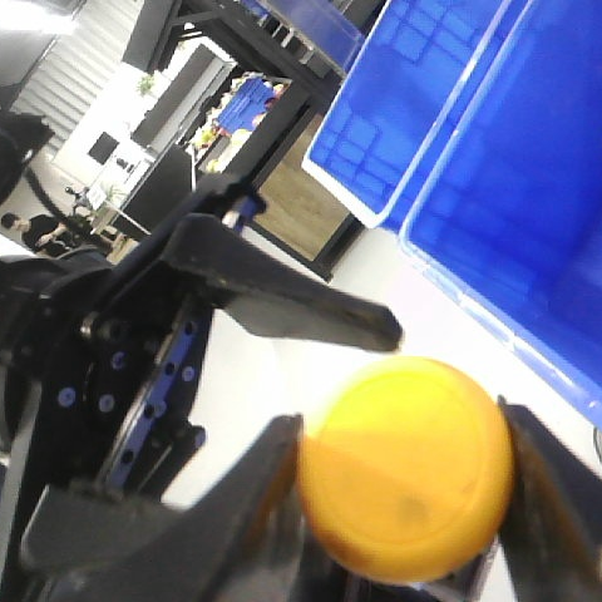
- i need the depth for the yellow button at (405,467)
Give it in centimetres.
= 10.2
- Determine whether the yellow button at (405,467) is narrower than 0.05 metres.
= Yes
